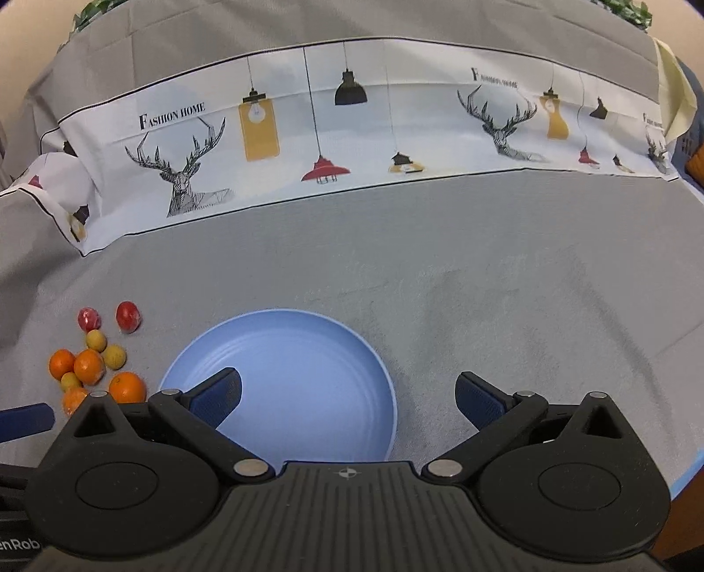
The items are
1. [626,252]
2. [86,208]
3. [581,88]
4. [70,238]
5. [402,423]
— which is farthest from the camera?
[581,88]

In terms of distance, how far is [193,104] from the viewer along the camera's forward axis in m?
0.458

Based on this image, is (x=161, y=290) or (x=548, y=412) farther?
(x=161, y=290)

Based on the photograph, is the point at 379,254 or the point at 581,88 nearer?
the point at 379,254

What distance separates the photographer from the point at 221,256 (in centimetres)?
39.4

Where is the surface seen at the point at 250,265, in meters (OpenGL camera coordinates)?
(-0.116, 0.035, -0.378)

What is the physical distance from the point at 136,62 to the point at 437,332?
2.159 feet

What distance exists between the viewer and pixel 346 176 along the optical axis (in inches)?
20.14

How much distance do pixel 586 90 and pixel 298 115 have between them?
2.145ft

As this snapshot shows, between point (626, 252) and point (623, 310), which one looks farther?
point (626, 252)

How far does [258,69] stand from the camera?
448mm

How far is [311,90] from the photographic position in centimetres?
48.1

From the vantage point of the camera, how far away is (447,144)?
1.796ft

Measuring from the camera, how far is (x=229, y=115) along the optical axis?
483 millimetres

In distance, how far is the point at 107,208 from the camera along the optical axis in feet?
1.577

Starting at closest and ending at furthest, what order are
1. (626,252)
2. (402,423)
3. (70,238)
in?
1. (402,423)
2. (626,252)
3. (70,238)

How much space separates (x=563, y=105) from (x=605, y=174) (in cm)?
18.0

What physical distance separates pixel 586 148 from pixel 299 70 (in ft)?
2.147

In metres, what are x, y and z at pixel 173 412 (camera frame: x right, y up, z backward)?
(-0.047, -0.031, -0.075)

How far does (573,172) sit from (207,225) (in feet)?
2.259

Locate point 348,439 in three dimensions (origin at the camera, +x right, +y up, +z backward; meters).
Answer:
(0.000, -0.107, -0.229)

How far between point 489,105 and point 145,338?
0.677 metres

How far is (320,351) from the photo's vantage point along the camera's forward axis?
28.4 centimetres
